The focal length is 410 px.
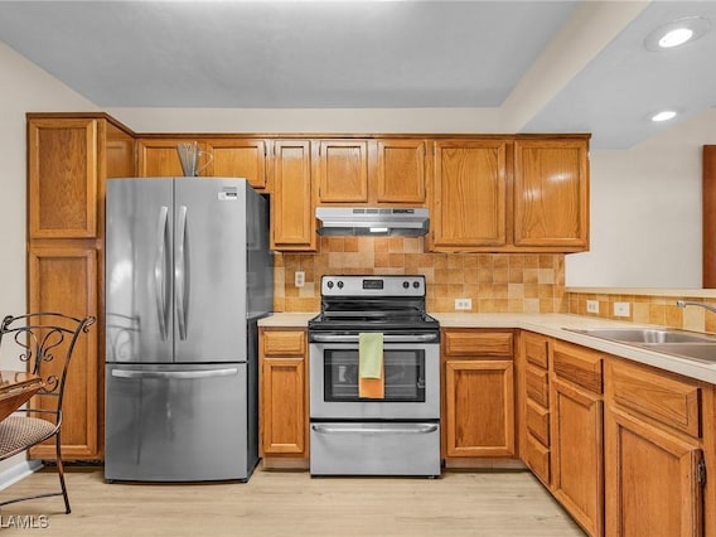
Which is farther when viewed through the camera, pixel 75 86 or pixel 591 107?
pixel 75 86

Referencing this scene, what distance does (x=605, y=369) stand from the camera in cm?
166

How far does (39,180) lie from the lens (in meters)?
2.55

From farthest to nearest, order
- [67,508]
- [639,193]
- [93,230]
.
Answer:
[639,193], [93,230], [67,508]

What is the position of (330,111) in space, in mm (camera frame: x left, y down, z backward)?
(213, -1241, -3279)

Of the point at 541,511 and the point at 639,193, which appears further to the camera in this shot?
the point at 639,193

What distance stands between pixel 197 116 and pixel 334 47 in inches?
57.3

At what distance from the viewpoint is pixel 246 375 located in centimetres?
247

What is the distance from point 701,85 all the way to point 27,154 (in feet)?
12.5

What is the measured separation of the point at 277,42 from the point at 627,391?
7.89 ft

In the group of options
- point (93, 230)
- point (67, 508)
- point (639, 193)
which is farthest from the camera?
point (639, 193)

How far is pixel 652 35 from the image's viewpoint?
167 centimetres

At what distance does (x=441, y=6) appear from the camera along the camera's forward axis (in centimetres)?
202

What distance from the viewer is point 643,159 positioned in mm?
3129

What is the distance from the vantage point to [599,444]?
66.5 inches

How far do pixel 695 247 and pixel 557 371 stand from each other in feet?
6.30

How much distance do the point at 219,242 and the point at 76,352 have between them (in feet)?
3.68

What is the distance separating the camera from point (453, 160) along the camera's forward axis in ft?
9.71

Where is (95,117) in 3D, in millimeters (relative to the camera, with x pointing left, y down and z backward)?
(1618, -928, -2576)

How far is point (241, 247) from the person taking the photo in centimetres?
247

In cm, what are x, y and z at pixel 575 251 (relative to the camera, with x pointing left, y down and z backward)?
(-157, -12, -297)

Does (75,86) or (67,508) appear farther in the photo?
(75,86)

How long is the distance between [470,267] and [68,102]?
315 centimetres
